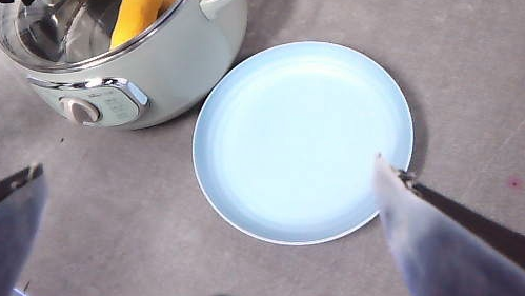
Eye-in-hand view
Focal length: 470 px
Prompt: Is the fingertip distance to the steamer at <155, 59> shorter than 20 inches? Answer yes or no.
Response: Yes.

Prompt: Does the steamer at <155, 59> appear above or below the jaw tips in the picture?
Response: In the picture, the steamer at <155, 59> is above the jaw tips.

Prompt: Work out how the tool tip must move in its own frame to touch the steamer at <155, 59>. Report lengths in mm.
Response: Measured from the fingertips in the end effector's frame, the steamer at <155, 59> lies 52 millimeters to the left, 58 millimeters down and 283 millimeters forward.

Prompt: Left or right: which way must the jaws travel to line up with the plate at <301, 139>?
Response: The plate at <301, 139> is positioned to the gripper's right.

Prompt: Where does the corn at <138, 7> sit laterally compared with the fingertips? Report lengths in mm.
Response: Centering the tool tip on the corn at <138, 7> calls for a sideways translation of 80 millimeters to the left.

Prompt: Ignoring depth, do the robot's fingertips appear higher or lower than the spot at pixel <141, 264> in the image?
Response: In the image, the robot's fingertips appear higher than the spot at pixel <141, 264>.

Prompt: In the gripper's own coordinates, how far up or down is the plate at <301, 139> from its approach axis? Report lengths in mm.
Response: The up/down offset of the plate at <301, 139> from the tool axis, in the tool frame, is 136 millimeters down.

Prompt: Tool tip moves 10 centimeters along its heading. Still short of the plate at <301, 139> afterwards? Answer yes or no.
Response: Yes.

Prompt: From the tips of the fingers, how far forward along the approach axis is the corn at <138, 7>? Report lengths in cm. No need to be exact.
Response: The forward offset of the corn at <138, 7> from the gripper's fingertips along the tool axis is 38 centimeters.

